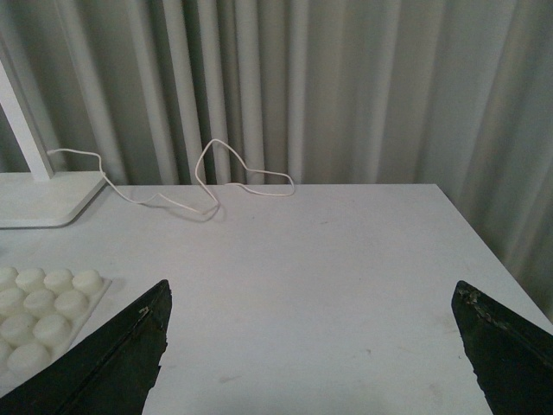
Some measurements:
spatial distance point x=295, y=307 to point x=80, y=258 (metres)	0.279
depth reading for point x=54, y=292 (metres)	0.349
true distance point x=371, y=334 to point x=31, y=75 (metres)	0.630
